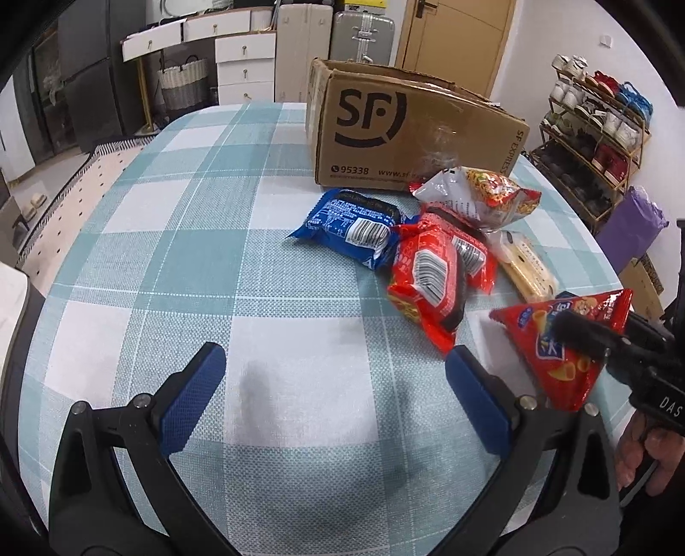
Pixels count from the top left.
Q1. Depth of point <379, 133> from the viewer?
A. 0.391 meters
B. 0.696 meters
C. 1.239 meters
D. 0.220 meters
A1. D

Q2. Point <126, 143> to point <114, 276>, how far?
A. 1.491 meters
B. 2.088 meters
C. 2.924 meters
A2. B

Q3. Of point <223, 431> and point <349, 48>, which sits deeper in the scene?
A. point <223, 431>
B. point <349, 48>
A3. B

